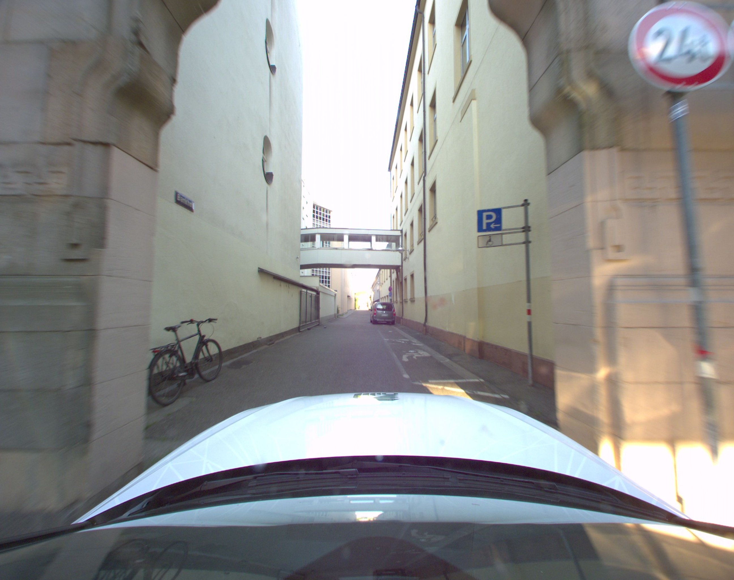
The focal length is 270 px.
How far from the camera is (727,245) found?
2.01m

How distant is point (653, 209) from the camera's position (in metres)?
1.94

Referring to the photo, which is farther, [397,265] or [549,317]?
[397,265]

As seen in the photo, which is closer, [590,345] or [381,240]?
[590,345]

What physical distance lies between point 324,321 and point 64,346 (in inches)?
812

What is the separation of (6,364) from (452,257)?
29.5ft

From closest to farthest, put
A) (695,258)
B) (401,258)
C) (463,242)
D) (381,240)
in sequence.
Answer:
(695,258)
(463,242)
(401,258)
(381,240)

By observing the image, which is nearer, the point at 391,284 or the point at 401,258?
the point at 401,258

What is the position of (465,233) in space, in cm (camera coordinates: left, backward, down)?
(-258, -757, -148)

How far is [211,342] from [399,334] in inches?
418

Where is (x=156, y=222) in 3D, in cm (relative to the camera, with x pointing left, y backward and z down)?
(180, -229, -54)

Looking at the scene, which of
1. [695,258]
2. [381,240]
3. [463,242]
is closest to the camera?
[695,258]

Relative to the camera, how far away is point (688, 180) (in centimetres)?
206

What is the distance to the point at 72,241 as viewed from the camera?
1865 mm

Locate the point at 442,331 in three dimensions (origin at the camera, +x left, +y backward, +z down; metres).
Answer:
(-2.60, -10.17, 1.57)

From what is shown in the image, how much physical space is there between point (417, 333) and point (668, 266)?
41.4 feet

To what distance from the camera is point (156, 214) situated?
2293mm

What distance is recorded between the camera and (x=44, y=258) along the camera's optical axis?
1.88 metres

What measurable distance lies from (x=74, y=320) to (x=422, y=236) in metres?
13.4

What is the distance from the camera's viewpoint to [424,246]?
42.9 feet

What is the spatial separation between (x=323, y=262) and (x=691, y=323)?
64.4 feet

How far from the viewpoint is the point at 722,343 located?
6.12ft

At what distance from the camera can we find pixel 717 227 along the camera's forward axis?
203 centimetres
